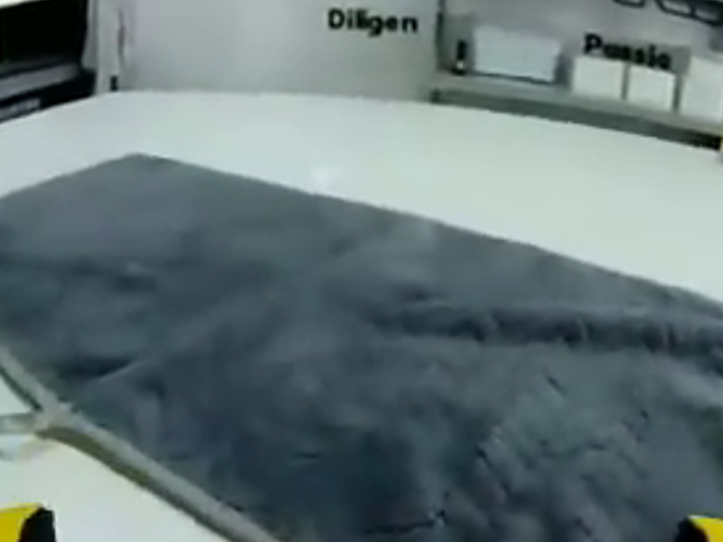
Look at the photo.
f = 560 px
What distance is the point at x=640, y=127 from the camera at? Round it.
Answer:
~242 centimetres
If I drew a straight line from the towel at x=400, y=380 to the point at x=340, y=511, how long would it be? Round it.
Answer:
~9 centimetres
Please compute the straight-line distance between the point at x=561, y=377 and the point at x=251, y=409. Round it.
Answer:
~15 centimetres
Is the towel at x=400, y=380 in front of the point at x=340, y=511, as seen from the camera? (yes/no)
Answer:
no
